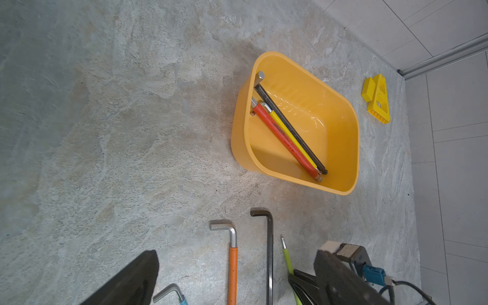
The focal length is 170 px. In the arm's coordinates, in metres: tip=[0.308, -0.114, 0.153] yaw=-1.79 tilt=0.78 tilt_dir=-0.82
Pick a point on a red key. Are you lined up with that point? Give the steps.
Red key: pixel (285, 142)
Spot straight below the gripper: (182, 217)
Gap right in the picture ≈ 0.167 m
Gap up in the picture ≈ 0.109 m
Picture right, in the arm's axes = (cos(yaw), sin(yaw)) = (cos(-1.79), sin(-1.79)) = (-0.217, -0.976)
Picture up, in the arm's axes = (-sin(yaw), cos(yaw)) = (0.976, -0.217)
Move = gap right × picture right + gap up × picture up = 0.167 × (-0.217, -0.976) + 0.109 × (0.976, -0.217) = (0.070, -0.187) m
Target = tip + move = (0.308, -0.114) + (0.070, -0.187) = (0.378, -0.301) m
Length of the move = √(0.070² + (-0.187)²) = 0.200 m
Lined up (within 0.02 m)? 0.200 ≥ 0.02, so no
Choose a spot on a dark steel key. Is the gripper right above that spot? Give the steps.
Dark steel key: pixel (290, 126)
Spot straight below the gripper: (182, 217)
Gap right in the picture ≈ 0.182 m
Gap up in the picture ≈ 0.138 m
Picture right, in the arm's axes = (cos(yaw), sin(yaw)) = (cos(-1.79), sin(-1.79)) = (-0.217, -0.976)
Picture up, in the arm's axes = (-sin(yaw), cos(yaw)) = (0.976, -0.217)
Move = gap right × picture right + gap up × picture up = 0.182 × (-0.217, -0.976) + 0.138 × (0.976, -0.217) = (0.095, -0.208) m
Target = tip + move = (0.308, -0.114) + (0.095, -0.208) = (0.403, -0.322) m
Length of the move = √(0.095² + (-0.208)²) = 0.229 m
Lined up (within 0.02 m)? 0.229 ≥ 0.02, so no
